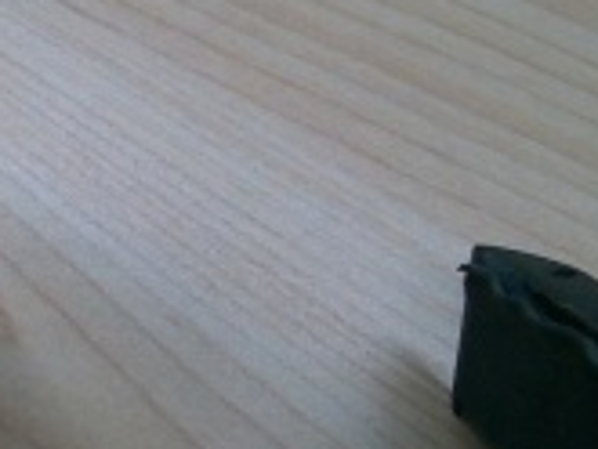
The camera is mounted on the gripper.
The camera sees the spot at pixel <288, 85> at a depth of 13.7 cm.
In terms of distance to the camera, between the spot at pixel <346, 45> and the spot at pixel <309, 432> the larger belongs to the spot at pixel <346, 45>.
A string stretched from the spot at pixel <255, 436> to the spot at pixel <128, 211> would measure 3.8 cm.
Comparing how far the spot at pixel <128, 211> and the spot at pixel <356, 81> are from the camera, the nearer is the spot at pixel <128, 211>.
Between the spot at pixel <255, 436> and the spot at pixel <534, 374>, the greater distance from the camera belongs to the spot at pixel <255, 436>.
The spot at pixel <309, 432> and the spot at pixel <534, 374> sit about 3.3 cm from each other.
